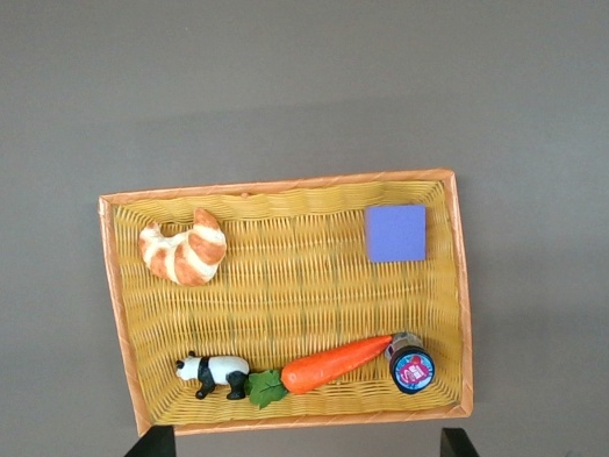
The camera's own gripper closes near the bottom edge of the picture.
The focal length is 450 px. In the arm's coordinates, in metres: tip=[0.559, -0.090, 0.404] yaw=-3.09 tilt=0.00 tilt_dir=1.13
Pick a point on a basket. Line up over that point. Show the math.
Basket: pixel (298, 290)
Where the gripper would land: (329, 304)
Gap right in the image ≈ -0.038 m
Gap up in the image ≈ 0.019 m
Image right, in the arm's axes = (cos(yaw), sin(yaw)) = (cos(-3.09), sin(-3.09)) = (-0.999, -0.052)
Image up, in the arm's axes = (-sin(yaw), cos(yaw)) = (0.052, -0.999)
Move = gap right × image right + gap up × image up = -0.038 × (-0.999, -0.052) + 0.019 × (0.052, -0.999) = (0.039, -0.017) m
Target = tip + move = (0.559, -0.090) + (0.039, -0.017) = (0.598, -0.107) m
Length of the move = √(0.039² + (-0.017)²) = 0.043 m
Lined up to begin with (within 0.02 m)? 0.043 ≥ 0.02, so no
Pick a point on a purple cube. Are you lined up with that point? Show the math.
Purple cube: pixel (395, 227)
Where the gripper would land: (329, 304)
Gap right in the image ≈ 0.076 m
Gap up in the image ≈ 0.092 m
Image right, in the arm's axes = (cos(yaw), sin(yaw)) = (cos(-3.09), sin(-3.09)) = (-0.999, -0.052)
Image up, in the arm's axes = (-sin(yaw), cos(yaw)) = (0.052, -0.999)
Move = gap right × image right + gap up × image up = 0.076 × (-0.999, -0.052) + 0.092 × (0.052, -0.999) = (-0.071, -0.096) m
Target = tip + move = (0.559, -0.090) + (-0.071, -0.096) = (0.488, -0.186) m
Length of the move = √((-0.071)² + (-0.096)²) = 0.119 m
Lined up (within 0.02 m)? 0.119 ≥ 0.02, so no
